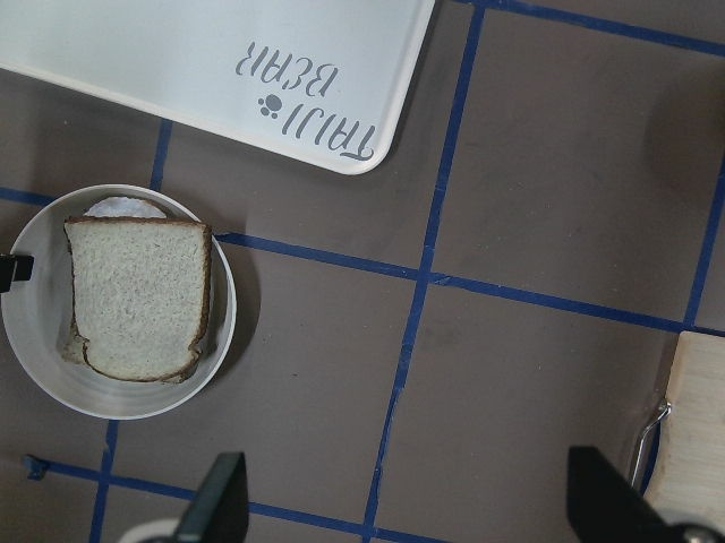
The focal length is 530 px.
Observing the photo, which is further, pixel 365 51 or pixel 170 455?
pixel 170 455

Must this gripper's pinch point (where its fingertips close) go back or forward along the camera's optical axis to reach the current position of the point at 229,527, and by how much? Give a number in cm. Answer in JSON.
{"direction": "back", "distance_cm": 3.2}

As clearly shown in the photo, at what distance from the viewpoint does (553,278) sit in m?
0.459

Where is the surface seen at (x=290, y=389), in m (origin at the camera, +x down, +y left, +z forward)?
(0.106, 0.066, 0.472)

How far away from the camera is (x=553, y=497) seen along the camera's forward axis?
1.554 feet

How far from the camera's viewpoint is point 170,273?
42.8 cm

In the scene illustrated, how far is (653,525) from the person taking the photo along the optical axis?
4.31 inches

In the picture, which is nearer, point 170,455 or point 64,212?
point 64,212

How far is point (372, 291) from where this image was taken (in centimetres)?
46.3

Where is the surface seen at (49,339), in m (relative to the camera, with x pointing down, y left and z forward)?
(0.061, 0.281, 0.467)

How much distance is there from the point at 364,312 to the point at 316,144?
15.2 cm

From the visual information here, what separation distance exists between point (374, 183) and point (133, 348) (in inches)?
9.70

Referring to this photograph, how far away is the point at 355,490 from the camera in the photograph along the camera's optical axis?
18.77 inches

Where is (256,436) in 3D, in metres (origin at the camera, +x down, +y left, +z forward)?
(0.149, 0.098, 0.476)

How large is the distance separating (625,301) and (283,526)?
0.366 meters

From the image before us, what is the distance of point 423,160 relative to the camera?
1.486 ft

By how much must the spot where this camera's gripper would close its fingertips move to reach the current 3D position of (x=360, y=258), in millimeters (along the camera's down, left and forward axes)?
(-69, 15, 301)

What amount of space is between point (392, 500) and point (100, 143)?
0.410 metres

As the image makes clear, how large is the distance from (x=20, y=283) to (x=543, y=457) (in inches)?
19.01

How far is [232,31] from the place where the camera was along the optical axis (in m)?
0.446

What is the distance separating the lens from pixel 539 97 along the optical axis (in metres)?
0.447

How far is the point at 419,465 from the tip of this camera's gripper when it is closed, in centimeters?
33.7

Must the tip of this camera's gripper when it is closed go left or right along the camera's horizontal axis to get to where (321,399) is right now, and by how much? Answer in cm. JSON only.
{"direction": "left", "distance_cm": 5.1}

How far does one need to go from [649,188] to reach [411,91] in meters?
0.220

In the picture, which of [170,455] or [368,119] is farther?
[170,455]
